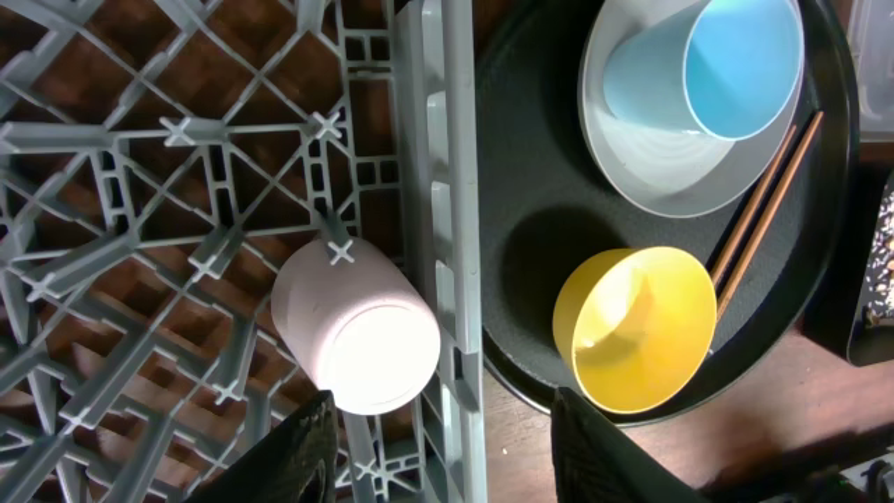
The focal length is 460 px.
Query: To push the light-blue cup off the farther of the photo's left and right edges, which side of it do I poke, left or right?
Result: right
Query: To drop the light-blue cup out of the shot soonest, which way should the camera pan, left or right?
Result: left
